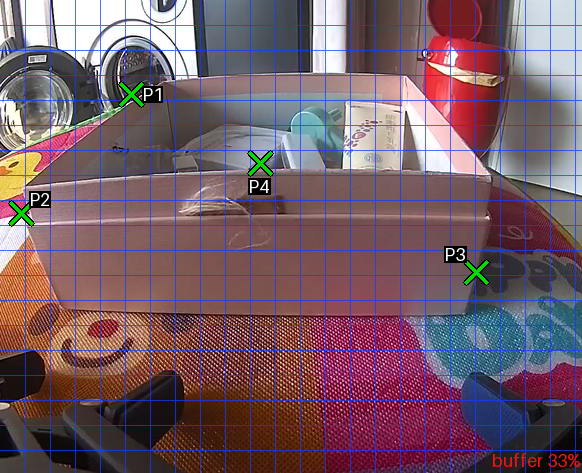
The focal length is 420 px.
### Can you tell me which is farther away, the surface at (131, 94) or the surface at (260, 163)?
surface at (131, 94)

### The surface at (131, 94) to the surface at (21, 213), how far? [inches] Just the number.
56.1

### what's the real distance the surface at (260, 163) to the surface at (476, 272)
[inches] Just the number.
6.3

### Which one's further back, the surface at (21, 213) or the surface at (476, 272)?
surface at (21, 213)

